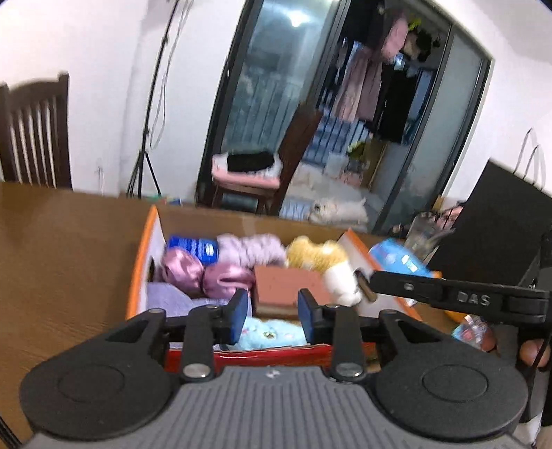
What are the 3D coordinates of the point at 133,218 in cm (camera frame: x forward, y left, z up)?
(41.3, 25.3, 1.1)

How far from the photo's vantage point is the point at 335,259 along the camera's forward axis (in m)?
0.393

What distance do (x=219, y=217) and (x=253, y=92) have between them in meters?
1.578

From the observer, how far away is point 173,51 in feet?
4.021

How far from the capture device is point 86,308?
236 mm

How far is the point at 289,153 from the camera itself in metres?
1.555

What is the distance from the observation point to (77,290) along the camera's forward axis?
25.0cm

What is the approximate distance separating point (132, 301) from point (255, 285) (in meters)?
0.164

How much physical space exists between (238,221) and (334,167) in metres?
3.448

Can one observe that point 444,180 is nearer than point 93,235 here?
No

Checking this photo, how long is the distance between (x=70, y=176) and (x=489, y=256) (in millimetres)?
1319

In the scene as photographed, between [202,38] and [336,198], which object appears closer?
[202,38]

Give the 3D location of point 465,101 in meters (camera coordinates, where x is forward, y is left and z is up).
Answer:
(1.822, -1.846, 1.208)

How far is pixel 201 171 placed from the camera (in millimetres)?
1775

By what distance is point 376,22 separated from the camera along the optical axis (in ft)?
5.700

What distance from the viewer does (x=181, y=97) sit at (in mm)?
1425

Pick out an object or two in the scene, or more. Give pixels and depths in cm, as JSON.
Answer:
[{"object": "brown wooden table", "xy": [59, 249], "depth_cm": 28.8}, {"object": "orange-rimmed cardboard box", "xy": [141, 256], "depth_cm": 25.0}]

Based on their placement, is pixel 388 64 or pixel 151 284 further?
pixel 388 64
